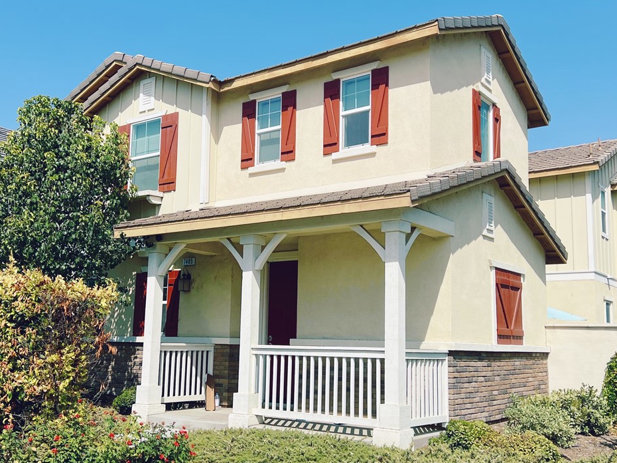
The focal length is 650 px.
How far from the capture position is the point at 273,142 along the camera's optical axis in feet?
43.4

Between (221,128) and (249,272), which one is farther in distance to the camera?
(221,128)

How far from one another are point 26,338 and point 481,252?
7689 millimetres

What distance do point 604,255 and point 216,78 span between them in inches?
505

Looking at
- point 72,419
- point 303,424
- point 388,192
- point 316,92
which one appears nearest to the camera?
point 72,419

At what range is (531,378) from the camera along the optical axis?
1309 cm

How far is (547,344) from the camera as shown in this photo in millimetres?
14160

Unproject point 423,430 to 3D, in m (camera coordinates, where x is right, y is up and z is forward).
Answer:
(1.72, -2.97, 9.71)

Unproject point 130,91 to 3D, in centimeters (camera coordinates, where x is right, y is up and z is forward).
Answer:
(-416, 327, 1519)

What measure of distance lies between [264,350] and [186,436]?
369 cm

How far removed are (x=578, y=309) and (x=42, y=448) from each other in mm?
15934

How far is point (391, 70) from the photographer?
38.6 ft

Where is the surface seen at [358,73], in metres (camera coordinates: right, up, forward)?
(0.93, 2.92, 12.07)

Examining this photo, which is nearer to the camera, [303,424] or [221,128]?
[303,424]

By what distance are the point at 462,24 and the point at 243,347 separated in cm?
681

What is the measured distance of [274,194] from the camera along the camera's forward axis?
1292 cm

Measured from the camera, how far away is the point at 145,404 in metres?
11.7

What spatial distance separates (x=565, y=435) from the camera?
10208mm

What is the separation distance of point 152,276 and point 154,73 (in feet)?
16.6

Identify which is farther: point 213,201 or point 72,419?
point 213,201

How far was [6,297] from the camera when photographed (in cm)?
789

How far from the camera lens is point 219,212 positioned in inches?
430

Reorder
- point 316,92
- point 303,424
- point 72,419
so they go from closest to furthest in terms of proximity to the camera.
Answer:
1. point 72,419
2. point 303,424
3. point 316,92
